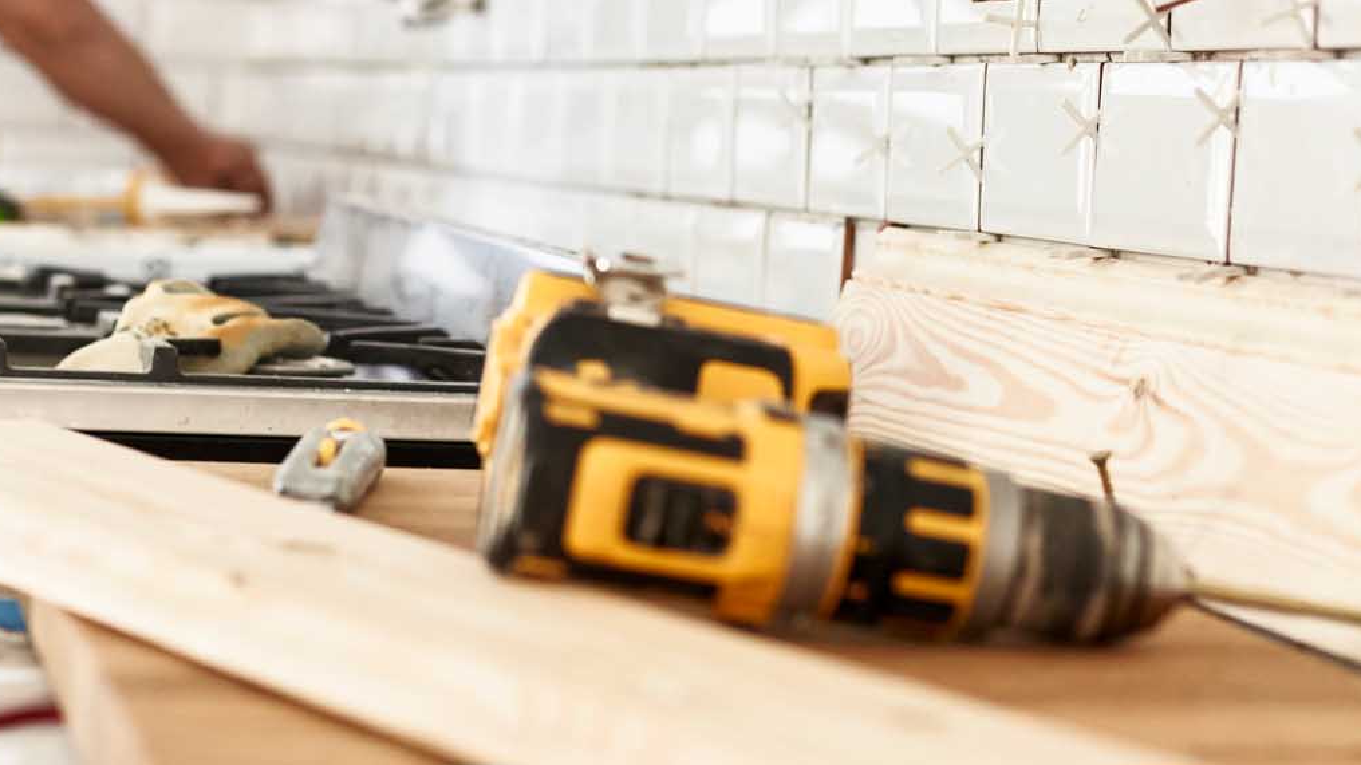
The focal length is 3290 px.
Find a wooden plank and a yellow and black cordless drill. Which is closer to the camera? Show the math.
Wooden plank: at (1212, 411), depth ≈ 105.9 cm
Yellow and black cordless drill: at (773, 477), depth ≈ 90.2 cm
Compare the depths: 90.2 < 105.9
Closer to the camera: yellow and black cordless drill
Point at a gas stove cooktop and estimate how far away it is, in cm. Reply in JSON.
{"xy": [6, 349], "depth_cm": 137.3}
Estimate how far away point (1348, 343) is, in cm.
102.9
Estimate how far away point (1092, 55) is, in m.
1.209
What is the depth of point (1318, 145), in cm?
107.4
